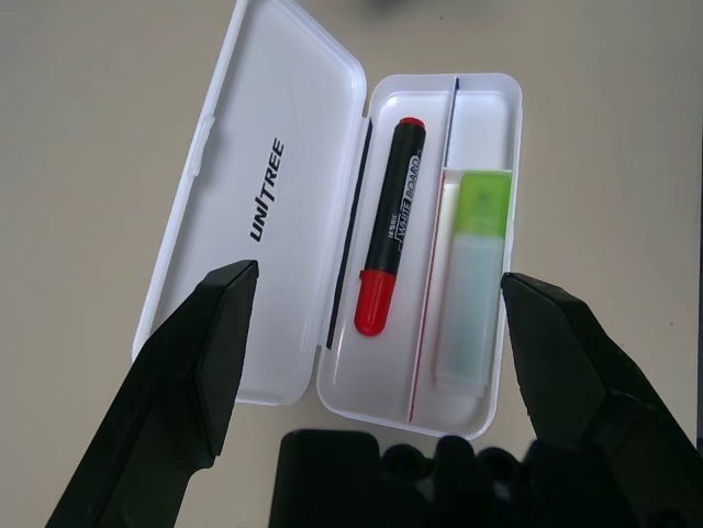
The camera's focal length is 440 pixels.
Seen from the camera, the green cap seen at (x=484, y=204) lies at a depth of 23 cm.
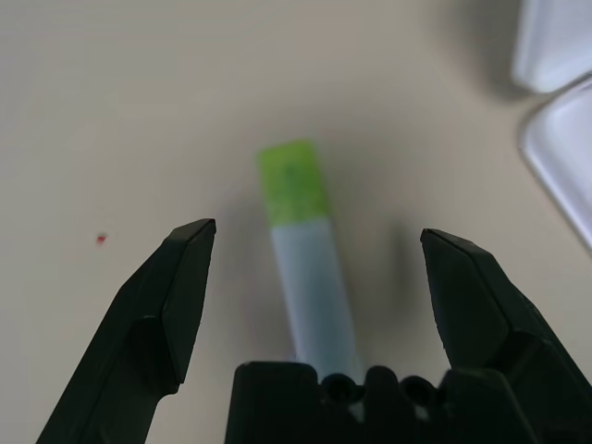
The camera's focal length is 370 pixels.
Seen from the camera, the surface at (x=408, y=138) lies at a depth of 16 cm.
